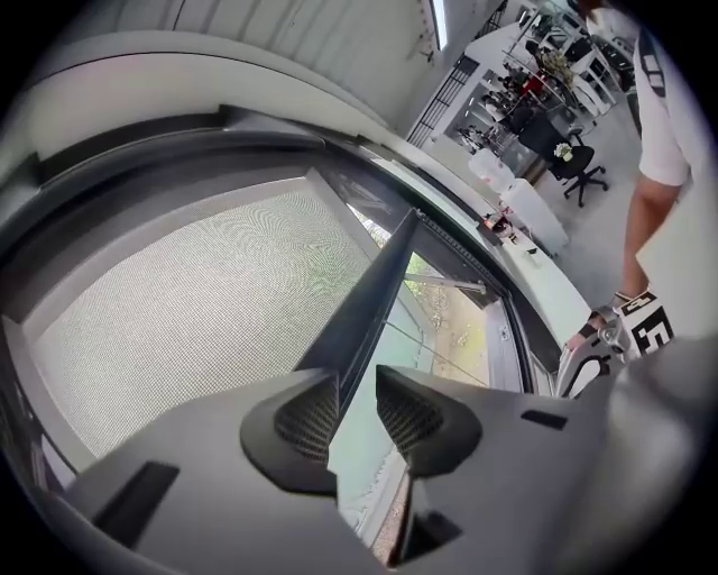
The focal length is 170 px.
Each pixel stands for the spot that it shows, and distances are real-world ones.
spatial distance the spot at (212, 220) to the spot at (334, 142): 454 millimeters.
distance from camera to the spot at (334, 142): 460 millimeters.
the spot at (395, 207) vs the spot at (218, 273) nearer: The spot at (218, 273).
the spot at (319, 208) / the spot at (218, 273) distance: 357 millimeters.
farther item, the spot at (212, 220) vs the spot at (319, 208): The spot at (319, 208).
